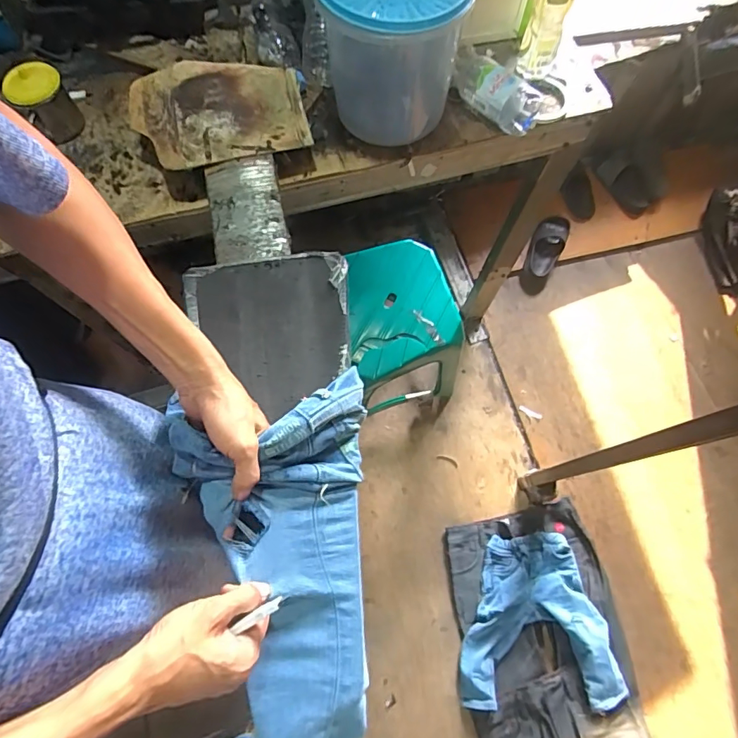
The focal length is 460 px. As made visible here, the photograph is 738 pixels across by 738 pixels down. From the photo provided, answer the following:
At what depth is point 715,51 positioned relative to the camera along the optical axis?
4.889 ft

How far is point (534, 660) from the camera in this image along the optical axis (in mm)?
1263

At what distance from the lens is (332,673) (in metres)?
0.44

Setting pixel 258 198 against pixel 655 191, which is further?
pixel 655 191

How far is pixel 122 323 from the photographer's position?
397 millimetres

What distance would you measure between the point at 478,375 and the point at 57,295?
1120 mm

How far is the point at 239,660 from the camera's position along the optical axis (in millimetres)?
380

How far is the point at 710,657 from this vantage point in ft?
4.22

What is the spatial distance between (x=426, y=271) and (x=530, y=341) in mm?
602

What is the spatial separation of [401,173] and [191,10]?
424 mm

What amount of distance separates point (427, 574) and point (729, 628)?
82.3 cm

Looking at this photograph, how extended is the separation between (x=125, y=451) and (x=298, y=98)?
52.3 centimetres

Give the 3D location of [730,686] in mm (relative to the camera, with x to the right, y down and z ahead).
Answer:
(943, 827, 1265)

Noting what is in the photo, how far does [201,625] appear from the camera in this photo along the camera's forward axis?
0.38 m

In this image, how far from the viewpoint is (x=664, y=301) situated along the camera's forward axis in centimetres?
153.0

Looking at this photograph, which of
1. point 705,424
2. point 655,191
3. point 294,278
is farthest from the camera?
point 655,191

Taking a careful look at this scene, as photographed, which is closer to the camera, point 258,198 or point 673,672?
point 258,198

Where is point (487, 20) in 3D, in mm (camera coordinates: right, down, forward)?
(185, -547, 704)

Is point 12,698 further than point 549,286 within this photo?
No

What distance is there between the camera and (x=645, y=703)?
1.26 metres

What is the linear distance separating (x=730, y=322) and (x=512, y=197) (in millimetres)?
851

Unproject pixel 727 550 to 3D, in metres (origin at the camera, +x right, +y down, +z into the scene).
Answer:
(1.024, 0.514, 1.366)

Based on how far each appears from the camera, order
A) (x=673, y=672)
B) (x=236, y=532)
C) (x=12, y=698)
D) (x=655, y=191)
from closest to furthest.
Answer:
(x=12, y=698) → (x=236, y=532) → (x=673, y=672) → (x=655, y=191)
